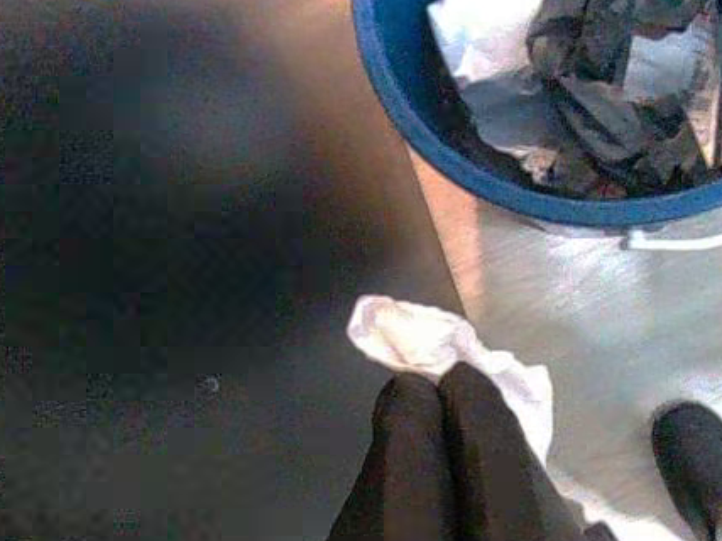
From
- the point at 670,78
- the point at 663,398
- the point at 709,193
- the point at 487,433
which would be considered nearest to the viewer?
the point at 487,433

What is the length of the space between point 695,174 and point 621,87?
0.261 ft

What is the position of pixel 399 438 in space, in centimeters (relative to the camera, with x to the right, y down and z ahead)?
(0.5, 2.0, 7.9)

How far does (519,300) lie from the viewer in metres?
0.608

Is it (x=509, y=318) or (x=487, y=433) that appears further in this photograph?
(x=509, y=318)

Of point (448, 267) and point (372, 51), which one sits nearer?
point (372, 51)

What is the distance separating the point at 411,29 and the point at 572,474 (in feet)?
1.243

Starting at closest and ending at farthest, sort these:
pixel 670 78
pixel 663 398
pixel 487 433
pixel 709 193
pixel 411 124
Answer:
pixel 487 433 → pixel 709 193 → pixel 411 124 → pixel 670 78 → pixel 663 398

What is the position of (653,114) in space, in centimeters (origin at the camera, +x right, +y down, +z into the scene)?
(20.4, -10.9, 48.0)

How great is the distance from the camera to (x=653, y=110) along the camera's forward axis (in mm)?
479

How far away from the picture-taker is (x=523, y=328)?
0.601 metres

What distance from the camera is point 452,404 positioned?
3.42 inches

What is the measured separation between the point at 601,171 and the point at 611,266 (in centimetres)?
11.6

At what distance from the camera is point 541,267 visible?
606mm

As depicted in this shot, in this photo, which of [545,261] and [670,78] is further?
[545,261]

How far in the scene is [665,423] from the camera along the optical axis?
22.03 inches

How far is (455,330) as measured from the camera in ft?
0.380

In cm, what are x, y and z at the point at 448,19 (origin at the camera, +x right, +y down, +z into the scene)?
(6.4, -18.1, 50.8)

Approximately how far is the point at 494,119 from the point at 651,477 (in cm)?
32.5

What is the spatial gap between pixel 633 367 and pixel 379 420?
543mm

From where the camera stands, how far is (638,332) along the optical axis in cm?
57.9

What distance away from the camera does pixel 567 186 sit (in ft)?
1.707

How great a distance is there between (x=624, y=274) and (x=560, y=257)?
0.057 m
